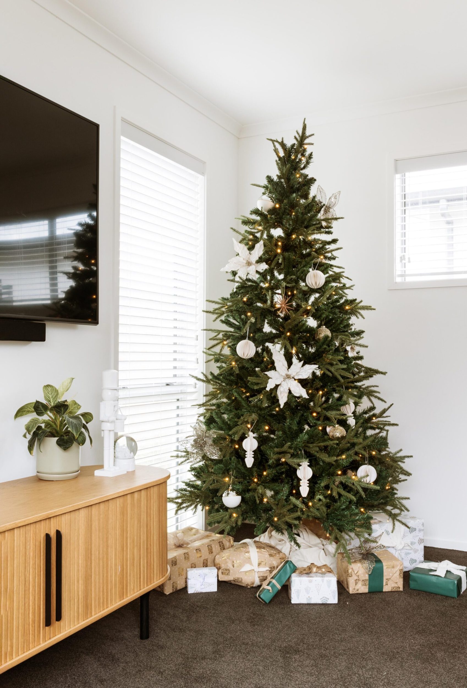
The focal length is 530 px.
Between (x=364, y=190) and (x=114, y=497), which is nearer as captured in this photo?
(x=114, y=497)

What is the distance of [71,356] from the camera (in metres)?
2.40

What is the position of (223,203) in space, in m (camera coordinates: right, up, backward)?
(-0.07, 0.97, -3.67)

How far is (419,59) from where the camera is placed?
2.87m

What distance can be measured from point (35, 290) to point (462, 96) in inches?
108

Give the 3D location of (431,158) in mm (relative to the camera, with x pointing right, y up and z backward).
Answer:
(1237, 1161, -3312)

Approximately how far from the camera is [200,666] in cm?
185

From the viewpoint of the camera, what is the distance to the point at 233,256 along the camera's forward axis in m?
3.79

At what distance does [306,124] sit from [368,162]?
0.50 m

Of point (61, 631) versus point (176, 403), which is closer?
point (61, 631)

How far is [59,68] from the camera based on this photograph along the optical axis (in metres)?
2.35

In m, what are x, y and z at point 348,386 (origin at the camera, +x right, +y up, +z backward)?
(0.58, -0.21, -2.65)

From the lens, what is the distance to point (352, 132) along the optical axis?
3.50 metres

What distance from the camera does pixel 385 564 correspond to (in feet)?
8.27

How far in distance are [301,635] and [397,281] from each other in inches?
85.2

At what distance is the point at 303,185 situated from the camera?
2656 mm

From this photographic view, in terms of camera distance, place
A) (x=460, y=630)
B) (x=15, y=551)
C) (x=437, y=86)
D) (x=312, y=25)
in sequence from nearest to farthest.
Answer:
(x=15, y=551) → (x=460, y=630) → (x=312, y=25) → (x=437, y=86)

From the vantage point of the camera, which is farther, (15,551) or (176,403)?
(176,403)

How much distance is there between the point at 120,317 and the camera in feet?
9.00

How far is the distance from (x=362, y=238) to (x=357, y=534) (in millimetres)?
1909

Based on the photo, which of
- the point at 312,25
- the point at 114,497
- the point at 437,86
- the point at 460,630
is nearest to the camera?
the point at 114,497

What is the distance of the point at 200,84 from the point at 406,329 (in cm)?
195

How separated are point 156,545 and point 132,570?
14 centimetres
